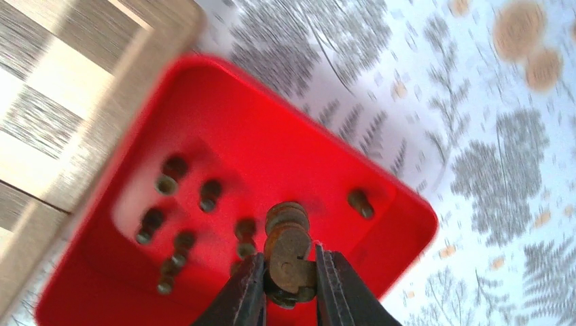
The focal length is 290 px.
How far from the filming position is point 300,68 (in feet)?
0.63

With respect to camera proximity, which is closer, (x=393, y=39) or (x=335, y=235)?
(x=393, y=39)

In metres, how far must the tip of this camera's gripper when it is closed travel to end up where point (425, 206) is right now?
0.12

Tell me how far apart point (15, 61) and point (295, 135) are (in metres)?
0.16

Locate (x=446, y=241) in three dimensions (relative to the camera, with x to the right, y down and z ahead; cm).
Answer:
(14.3, 6.9, 26.4)

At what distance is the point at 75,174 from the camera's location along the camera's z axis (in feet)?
0.55

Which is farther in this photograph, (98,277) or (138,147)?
(98,277)

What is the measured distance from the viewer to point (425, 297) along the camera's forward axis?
0.28 metres

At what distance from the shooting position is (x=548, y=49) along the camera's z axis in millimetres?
215

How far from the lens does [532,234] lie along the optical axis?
278 mm

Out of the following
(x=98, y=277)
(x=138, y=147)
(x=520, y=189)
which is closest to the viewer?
(x=138, y=147)

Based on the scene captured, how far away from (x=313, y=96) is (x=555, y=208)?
0.26 m

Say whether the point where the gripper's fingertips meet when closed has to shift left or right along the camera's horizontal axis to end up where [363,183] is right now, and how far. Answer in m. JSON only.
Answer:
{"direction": "right", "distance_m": 0.055}

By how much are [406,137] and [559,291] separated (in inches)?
10.69

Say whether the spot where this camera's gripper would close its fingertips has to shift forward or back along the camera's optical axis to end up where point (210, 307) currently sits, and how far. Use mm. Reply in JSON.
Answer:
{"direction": "back", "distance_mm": 34}

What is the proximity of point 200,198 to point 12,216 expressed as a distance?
4.23 inches

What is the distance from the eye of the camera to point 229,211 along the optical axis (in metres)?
0.22

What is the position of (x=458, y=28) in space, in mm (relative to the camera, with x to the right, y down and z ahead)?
(117, -95, 199)

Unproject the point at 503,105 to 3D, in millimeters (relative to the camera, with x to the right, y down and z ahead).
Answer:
(167, -47, 225)

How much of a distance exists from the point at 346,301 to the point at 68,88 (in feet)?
0.57

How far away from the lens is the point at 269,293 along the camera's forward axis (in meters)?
0.09

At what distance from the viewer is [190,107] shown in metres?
0.19

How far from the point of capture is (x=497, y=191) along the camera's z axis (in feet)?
0.83

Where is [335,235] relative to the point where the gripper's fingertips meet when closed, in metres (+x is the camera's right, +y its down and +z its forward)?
(0.036, 0.023, 0.143)

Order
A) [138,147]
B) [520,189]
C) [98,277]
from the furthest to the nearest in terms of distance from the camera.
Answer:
[520,189], [98,277], [138,147]

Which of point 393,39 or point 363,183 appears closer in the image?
point 393,39

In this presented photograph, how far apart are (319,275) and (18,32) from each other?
182 millimetres
